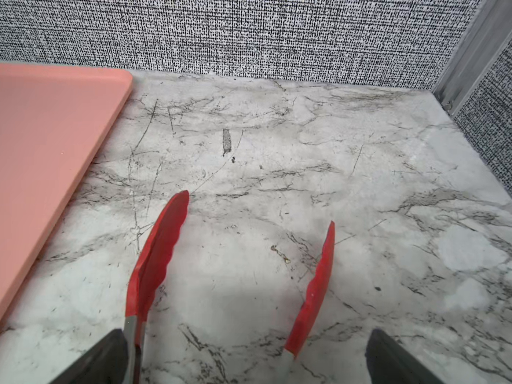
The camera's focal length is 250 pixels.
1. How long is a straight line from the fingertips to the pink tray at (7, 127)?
About 33.7 centimeters from the pink tray at (7, 127).
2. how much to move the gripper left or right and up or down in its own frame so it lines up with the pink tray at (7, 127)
Move 25.8 centimeters left and 3.7 centimeters up.
